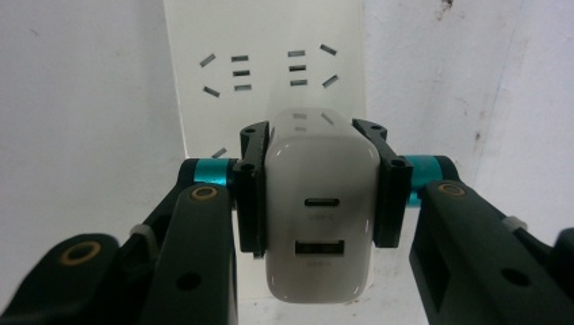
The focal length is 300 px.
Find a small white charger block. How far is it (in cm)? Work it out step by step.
Location: (321, 159)
Endpoints: (267, 205), (374, 205)
Span in pixels = 374 − 267 = 107 px
Physical span ≈ 2.4 cm
Distance = focal length × physical span / span in pixels = 300 × 2.4 / 107 = 6.7 cm
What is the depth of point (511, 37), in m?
0.159
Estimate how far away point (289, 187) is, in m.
0.063
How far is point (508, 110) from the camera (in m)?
0.165
